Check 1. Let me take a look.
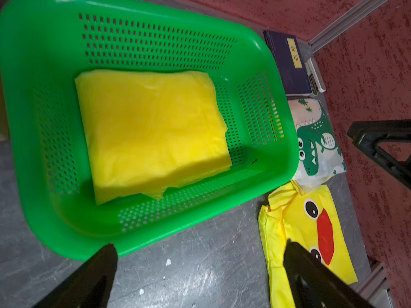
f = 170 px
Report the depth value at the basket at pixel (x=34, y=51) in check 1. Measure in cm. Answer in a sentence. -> From the lens, the basket at pixel (x=34, y=51) in check 1 is about 16.9 centimetres away.
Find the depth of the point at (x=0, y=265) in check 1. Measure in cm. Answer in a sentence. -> The distance between the lens and the point at (x=0, y=265) in check 1 is 18.8 centimetres.
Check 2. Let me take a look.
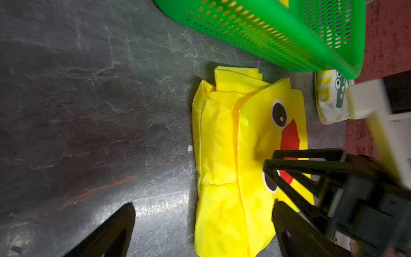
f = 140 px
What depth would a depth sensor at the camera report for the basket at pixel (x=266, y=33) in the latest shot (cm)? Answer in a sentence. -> From the look of it, the basket at pixel (x=266, y=33) in the latest shot is 14.7 centimetres from the camera.
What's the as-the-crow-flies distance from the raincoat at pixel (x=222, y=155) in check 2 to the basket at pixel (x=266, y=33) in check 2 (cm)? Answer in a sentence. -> distance from the raincoat at pixel (x=222, y=155) in check 2 to the basket at pixel (x=266, y=33) in check 2 is roughly 13.1 centimetres
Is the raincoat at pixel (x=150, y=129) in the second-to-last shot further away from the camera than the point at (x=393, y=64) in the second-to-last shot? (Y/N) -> N
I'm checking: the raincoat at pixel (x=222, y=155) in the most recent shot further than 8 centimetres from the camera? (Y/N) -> Y
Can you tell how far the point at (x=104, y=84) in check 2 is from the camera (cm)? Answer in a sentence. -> The range from the camera to the point at (x=104, y=84) in check 2 is 12.4 centimetres.
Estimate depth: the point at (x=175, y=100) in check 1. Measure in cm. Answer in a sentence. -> From where the picture was taken, the point at (x=175, y=100) in check 1 is about 29.5 centimetres away.
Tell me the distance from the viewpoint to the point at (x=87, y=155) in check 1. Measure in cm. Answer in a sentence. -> From where the picture was taken, the point at (x=87, y=155) in check 1 is about 24.1 centimetres away.
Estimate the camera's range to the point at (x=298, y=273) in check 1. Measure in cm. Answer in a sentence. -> The point at (x=298, y=273) in check 1 lies at roughly 8.4 centimetres from the camera.
